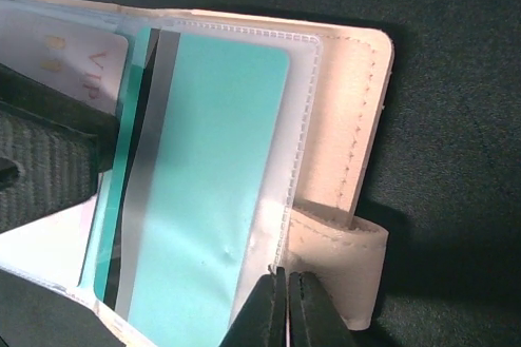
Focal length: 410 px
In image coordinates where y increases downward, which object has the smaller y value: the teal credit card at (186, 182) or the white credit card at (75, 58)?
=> The white credit card.
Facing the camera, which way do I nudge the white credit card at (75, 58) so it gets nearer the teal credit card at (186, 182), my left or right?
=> Left.
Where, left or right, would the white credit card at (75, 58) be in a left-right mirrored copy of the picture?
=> Right.
